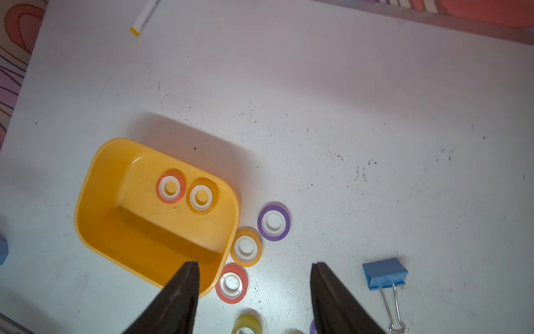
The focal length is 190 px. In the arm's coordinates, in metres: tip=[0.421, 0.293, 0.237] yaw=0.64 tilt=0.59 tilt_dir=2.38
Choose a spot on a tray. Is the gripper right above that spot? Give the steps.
Tray: pixel (95, 185)
Going straight down, the gripper lands at: (275, 216)
Error right in the picture ~ -0.301 m
Error up in the picture ~ 0.043 m
Picture right, in the arm's axes = (cos(yaw), sin(yaw)) = (cos(0.64), sin(0.64)) = (0.802, 0.597)
Picture up, in the arm's axes = (-sin(yaw), cos(yaw)) = (-0.597, 0.802)
Move = error right * picture right + error up * picture up = -0.301 * (0.802, 0.597) + 0.043 * (-0.597, 0.802) = (-0.267, -0.145) m
Target = tip + move = (0.421, 0.293) + (-0.267, -0.145) = (0.154, 0.148) m
Distance to move = sqrt((-0.267)**2 + (-0.145)**2) = 0.304 m
Lined up (within 0.02 m)? 0.304 >= 0.02, so no
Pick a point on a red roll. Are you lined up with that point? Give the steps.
Red roll: pixel (231, 284)
Going straight down, the gripper lands at: (275, 216)
Error right in the picture ~ -0.074 m
Error up in the picture ~ -0.107 m
Picture right, in the arm's axes = (cos(yaw), sin(yaw)) = (cos(0.64), sin(0.64)) = (0.802, 0.597)
Picture up, in the arm's axes = (-sin(yaw), cos(yaw)) = (-0.597, 0.802)
Move = error right * picture right + error up * picture up = -0.074 * (0.802, 0.597) + (-0.107) * (-0.597, 0.802) = (0.005, -0.130) m
Target = tip + move = (0.421, 0.293) + (0.005, -0.130) = (0.426, 0.163) m
Distance to move = sqrt(0.005**2 + (-0.130)**2) = 0.130 m
Lined up (within 0.02 m)? 0.130 >= 0.02, so no
